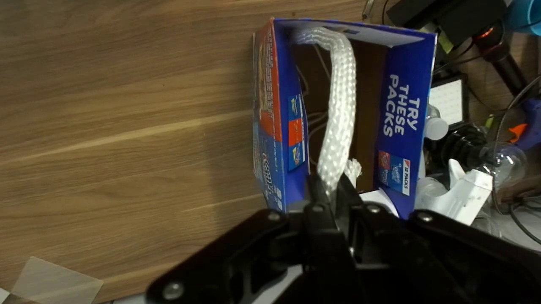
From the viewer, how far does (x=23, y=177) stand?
0.509m

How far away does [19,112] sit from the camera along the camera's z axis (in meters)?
0.474

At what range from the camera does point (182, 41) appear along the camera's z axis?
47.9 cm

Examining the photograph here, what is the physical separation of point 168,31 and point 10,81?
243mm

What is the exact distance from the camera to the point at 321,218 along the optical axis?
121 mm

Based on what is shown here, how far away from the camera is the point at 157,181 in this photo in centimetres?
54.9

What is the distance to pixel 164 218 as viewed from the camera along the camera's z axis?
57.7 centimetres

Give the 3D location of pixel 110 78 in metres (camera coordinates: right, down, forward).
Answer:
(-0.249, -0.117, 0.479)

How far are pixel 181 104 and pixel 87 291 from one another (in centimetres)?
41.6

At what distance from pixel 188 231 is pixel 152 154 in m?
0.167

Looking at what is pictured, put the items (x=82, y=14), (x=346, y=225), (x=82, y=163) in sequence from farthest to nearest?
(x=82, y=163), (x=82, y=14), (x=346, y=225)

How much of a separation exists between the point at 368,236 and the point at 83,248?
1.998 ft

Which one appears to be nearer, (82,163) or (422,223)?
(422,223)

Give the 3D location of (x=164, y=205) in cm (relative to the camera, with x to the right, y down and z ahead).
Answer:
(-19.7, 9.6, 56.8)

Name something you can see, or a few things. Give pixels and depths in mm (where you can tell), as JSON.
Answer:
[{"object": "rope", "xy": [343, 91]}, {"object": "box", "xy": [266, 109], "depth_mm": 346}]

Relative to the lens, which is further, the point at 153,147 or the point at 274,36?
the point at 153,147

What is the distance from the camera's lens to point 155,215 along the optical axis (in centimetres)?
57.1

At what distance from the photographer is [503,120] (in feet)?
1.800
